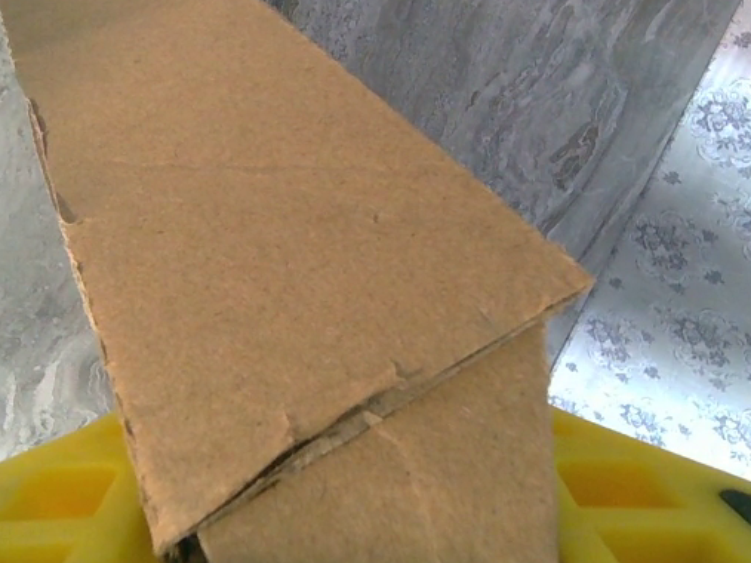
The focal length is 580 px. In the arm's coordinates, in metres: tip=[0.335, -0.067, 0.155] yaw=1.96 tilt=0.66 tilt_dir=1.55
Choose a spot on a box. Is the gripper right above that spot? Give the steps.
Box: at (273, 245)
Going straight down, the gripper lands at: (71, 92)
Gap right in the picture ≈ -0.001 m
Gap up in the picture ≈ 0.031 m (as if seen from straight overhead; perspective puts the point's pixel below the landing spot)
Picture right, in the arm's axes = (cos(yaw), sin(yaw)) = (cos(1.96), sin(1.96)) = (-0.379, 0.925)
Picture up, in the arm's axes = (-sin(yaw), cos(yaw)) = (-0.925, -0.379)
Move = gap right × picture right + gap up × picture up = -0.001 × (-0.379, 0.925) + 0.031 × (-0.925, -0.379) = (-0.028, -0.013) m
Goal = tip + move = (0.335, -0.067) + (-0.028, -0.013) = (0.307, -0.080) m
Length of the move = √((-0.028)² + (-0.013)²) = 0.031 m
Lined up (within 0.02 m)? 0.031 ≥ 0.02, so no
